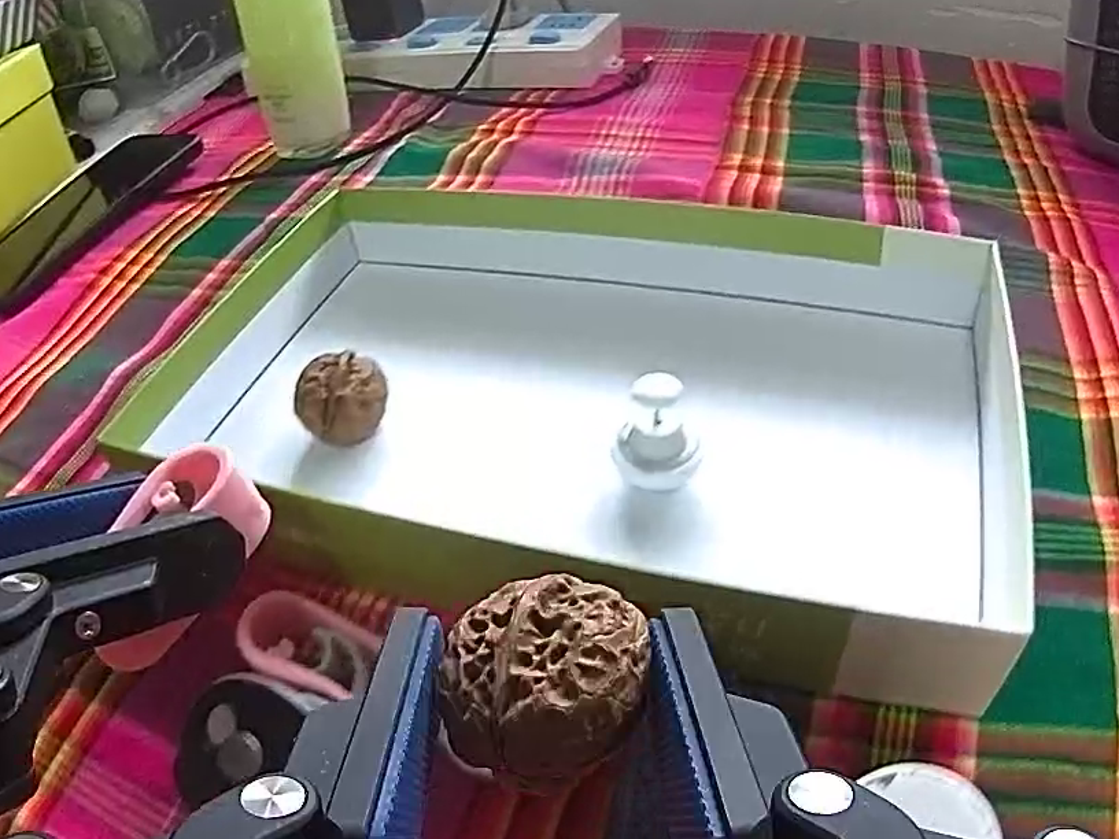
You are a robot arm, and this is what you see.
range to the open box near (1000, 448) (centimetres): 19.7
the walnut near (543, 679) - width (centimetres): 2.7
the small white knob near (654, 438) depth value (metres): 0.215
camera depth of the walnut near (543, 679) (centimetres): 10.0
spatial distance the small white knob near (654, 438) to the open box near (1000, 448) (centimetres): 9.3
